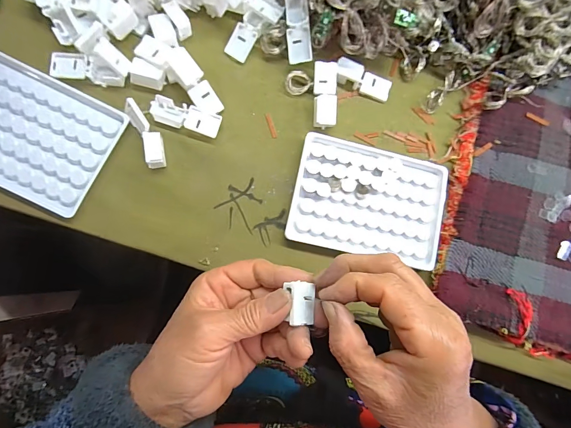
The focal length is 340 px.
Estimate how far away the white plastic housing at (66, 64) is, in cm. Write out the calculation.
Endpoints: (49, 66), (88, 66)
Physical size ≈ 3.1 cm
Size in the image = 88 - 49 = 39 px
Depth = focal length * physical size / size in the image = 340 * 3.1 / 39 = 27.0 cm
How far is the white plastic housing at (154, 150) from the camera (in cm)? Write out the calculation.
Endpoints: (151, 131), (156, 169)
Physical size ≈ 3.0 cm
Size in the image = sqrt((156 - 151)^2 + (169 - 131)^2) = 38 px
Depth = focal length * physical size / size in the image = 340 * 3.0 / 38 = 26.8 cm
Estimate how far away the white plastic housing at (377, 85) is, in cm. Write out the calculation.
Endpoints: (360, 81), (389, 93)
Physical size ≈ 2.9 cm
Size in the image = sqrt((389 - 360)^2 + (93 - 81)^2) = 31 px
Depth = focal length * physical size / size in the image = 340 * 2.9 / 31 = 31.8 cm
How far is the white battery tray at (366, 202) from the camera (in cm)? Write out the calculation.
Endpoints: (294, 184), (442, 217)
Physical size ≈ 13.0 cm
Size in the image = sqrt((442 - 294)^2 + (217 - 184)^2) = 152 px
Depth = focal length * physical size / size in the image = 340 * 13.0 / 152 = 29.1 cm
